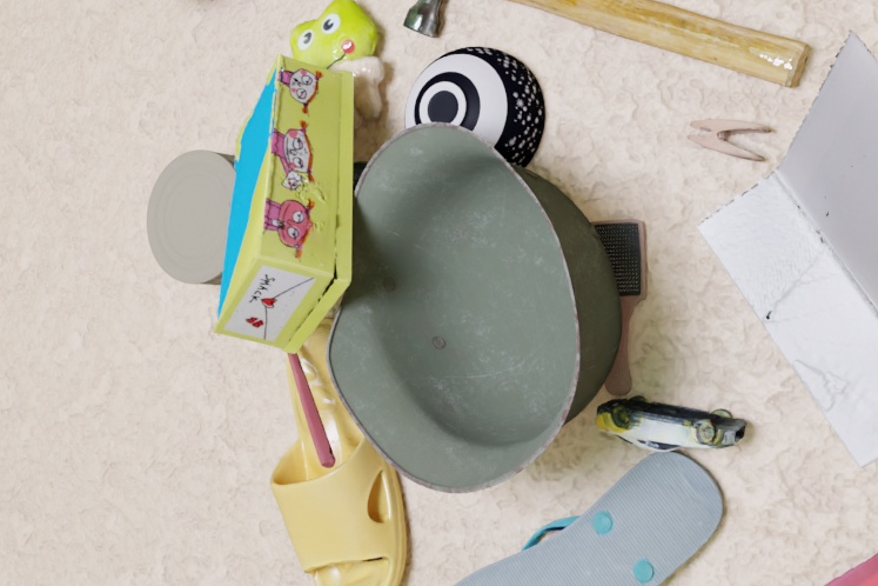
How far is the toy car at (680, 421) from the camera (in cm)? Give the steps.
Edges: (595, 413), (744, 437)
Physical size across the view: about 10.9 cm
Apparent size = sqrt((744 - 595)^2 + (437 - 413)^2) = 151 px
Focal length: about 1080 px
Depth = focal length * physical size / apparent size = 1080 * 10.9 / 151 = 78.0 cm
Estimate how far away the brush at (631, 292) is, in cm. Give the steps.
Edges: (619, 220), (630, 392)
Physical size across the view: about 13.2 cm
Apparent size = sqrt((630 - 619)^2 + (392 - 220)^2) = 172 px
Depth = focal length * physical size / apparent size = 1080 * 13.2 / 172 = 82.9 cm
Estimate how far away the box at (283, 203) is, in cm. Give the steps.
Edges: (313, 67), (277, 348)
Physical size across the view: about 23.3 cm
Apparent size = sqrt((313 - 277)^2 + (348 - 67)^2) = 283 px
Depth = focal length * physical size / apparent size = 1080 * 23.3 / 283 = 88.9 cm
